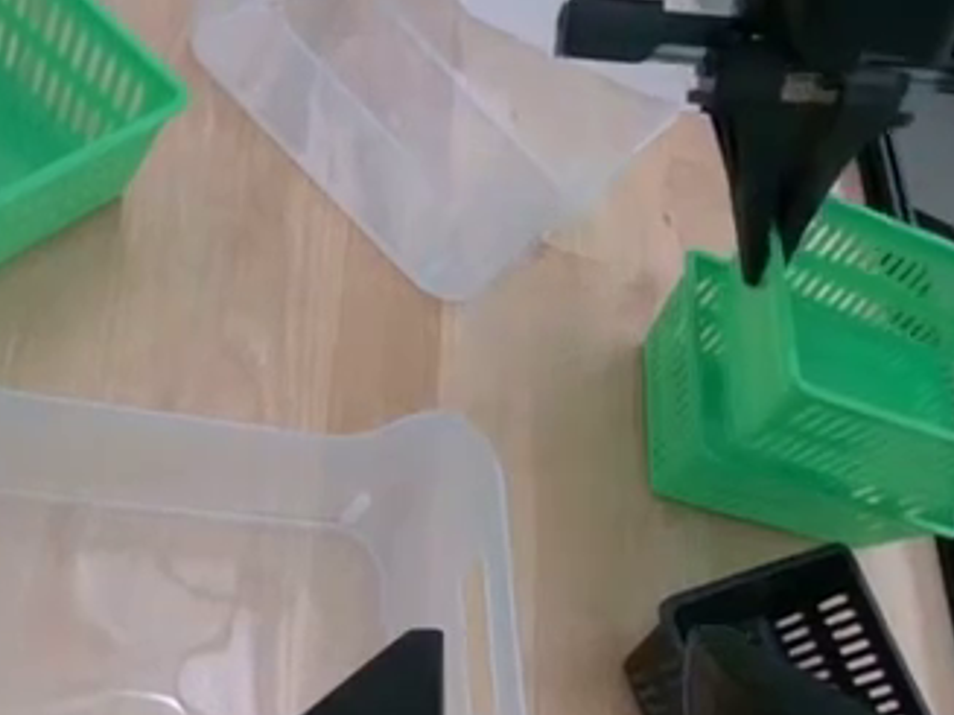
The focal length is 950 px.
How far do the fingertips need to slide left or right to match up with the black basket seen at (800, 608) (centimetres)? 13.0 centimetres right
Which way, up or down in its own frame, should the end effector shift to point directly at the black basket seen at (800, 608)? down
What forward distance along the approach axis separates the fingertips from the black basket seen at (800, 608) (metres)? 0.266 metres
